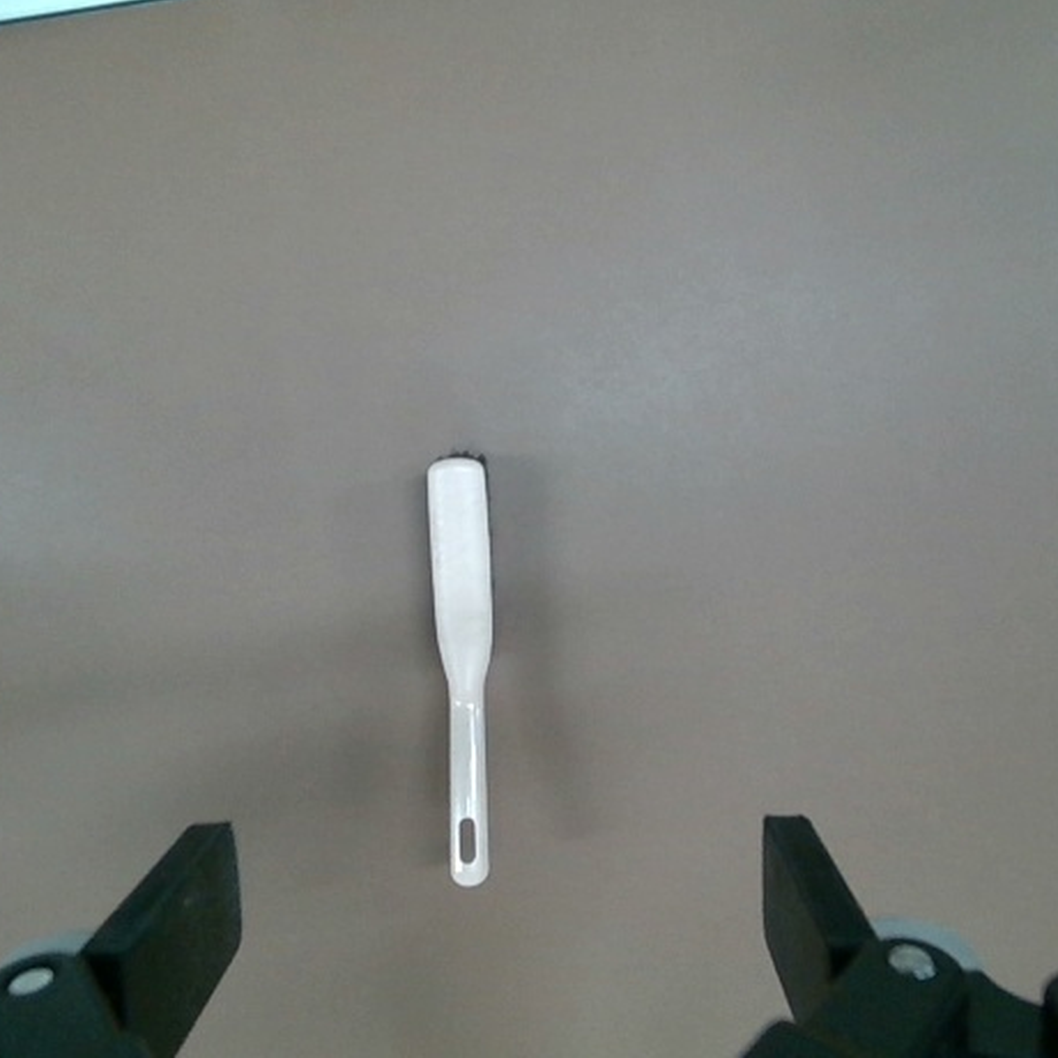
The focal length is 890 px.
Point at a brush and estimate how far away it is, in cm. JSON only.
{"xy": [463, 645], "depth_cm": 57.8}
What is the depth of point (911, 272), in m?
0.62
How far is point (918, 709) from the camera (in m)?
0.64
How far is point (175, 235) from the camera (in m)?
0.62
